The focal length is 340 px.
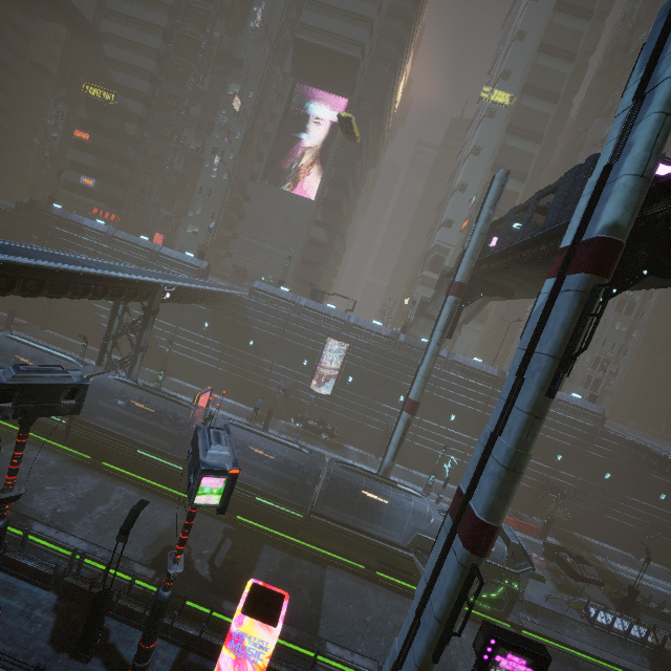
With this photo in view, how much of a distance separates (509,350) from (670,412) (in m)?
26.5

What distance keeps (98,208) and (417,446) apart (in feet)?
189

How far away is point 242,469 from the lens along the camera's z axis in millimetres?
23984

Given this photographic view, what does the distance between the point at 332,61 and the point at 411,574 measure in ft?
185

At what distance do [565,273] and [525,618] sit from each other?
82.8 feet

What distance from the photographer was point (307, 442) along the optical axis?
1395 inches

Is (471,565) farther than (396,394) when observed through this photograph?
No

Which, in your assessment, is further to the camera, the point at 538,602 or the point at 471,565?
the point at 538,602

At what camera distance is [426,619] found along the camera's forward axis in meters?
11.2

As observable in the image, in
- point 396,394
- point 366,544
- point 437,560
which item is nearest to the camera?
point 437,560

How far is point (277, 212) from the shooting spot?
48250 mm

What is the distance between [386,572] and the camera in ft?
71.9

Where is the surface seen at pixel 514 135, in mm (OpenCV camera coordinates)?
(26924, -30082, 50531)

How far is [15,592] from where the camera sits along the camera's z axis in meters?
13.1

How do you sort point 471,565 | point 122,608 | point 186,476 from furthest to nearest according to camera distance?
point 186,476 → point 122,608 → point 471,565

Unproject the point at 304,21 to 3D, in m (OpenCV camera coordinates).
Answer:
(-3.99, -40.48, 43.25)

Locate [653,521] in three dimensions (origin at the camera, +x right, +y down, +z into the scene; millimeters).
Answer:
(34173, 19986, 36031)

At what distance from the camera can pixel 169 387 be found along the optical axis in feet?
120

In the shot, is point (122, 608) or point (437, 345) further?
point (437, 345)

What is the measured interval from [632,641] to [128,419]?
127 feet

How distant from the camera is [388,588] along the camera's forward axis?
21500 mm

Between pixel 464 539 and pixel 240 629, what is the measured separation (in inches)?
485

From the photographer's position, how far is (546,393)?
9750 millimetres
